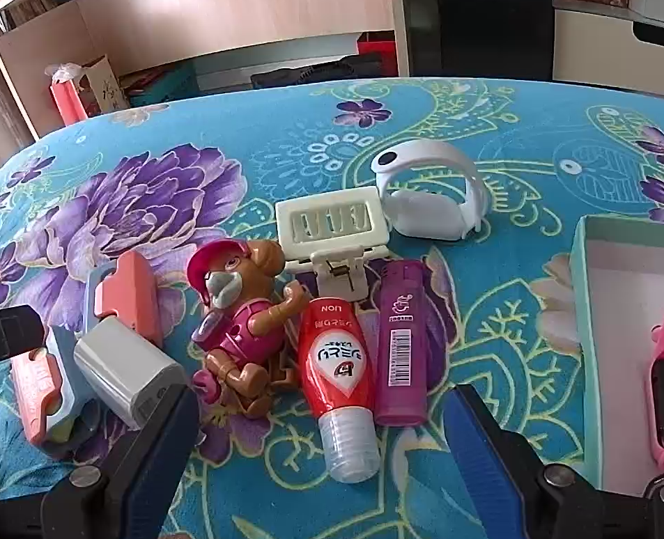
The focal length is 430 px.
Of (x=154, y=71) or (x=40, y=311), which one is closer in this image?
(x=40, y=311)

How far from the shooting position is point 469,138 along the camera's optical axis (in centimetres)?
27.0

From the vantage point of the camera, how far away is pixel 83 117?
1.151 m

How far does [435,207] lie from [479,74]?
1090mm

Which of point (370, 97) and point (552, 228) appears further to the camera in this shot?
point (370, 97)

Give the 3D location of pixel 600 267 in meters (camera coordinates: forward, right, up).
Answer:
(0.178, 0.131, 0.002)

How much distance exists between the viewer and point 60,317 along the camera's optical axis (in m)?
0.216

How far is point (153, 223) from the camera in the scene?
266mm

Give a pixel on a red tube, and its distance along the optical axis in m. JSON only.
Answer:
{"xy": [338, 366], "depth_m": 0.153}

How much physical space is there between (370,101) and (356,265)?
0.618ft

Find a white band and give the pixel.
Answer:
[425,192]

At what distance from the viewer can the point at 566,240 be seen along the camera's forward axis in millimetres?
201

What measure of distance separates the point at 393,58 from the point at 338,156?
46.62 inches

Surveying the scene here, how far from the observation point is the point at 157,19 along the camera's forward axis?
1.263 meters

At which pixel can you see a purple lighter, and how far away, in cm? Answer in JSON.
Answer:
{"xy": [402, 352], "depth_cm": 16.3}

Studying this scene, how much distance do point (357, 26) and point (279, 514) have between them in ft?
4.600

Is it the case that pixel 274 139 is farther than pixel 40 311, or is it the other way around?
pixel 274 139

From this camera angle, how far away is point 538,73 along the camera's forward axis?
104.0cm

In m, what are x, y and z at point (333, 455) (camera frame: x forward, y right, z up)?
(0.132, 0.001, -0.062)

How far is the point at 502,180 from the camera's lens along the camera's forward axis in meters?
0.238
